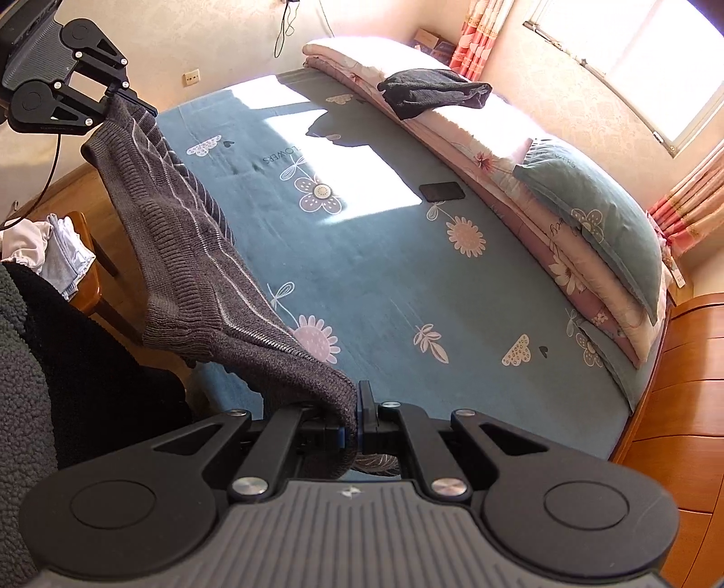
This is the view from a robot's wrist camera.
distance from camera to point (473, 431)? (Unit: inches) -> Looks like 3.1 inches.
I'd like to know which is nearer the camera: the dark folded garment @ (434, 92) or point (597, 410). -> That's point (597, 410).
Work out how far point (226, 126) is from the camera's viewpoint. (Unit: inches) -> Somewhere near 41.2 inches.
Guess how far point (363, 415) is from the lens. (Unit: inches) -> Somewhere near 4.2 inches.
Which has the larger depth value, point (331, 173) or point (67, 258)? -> Point (331, 173).
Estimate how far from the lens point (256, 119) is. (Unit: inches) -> Estimated at 42.7 inches.
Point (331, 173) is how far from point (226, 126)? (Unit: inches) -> Just about 18.2 inches.
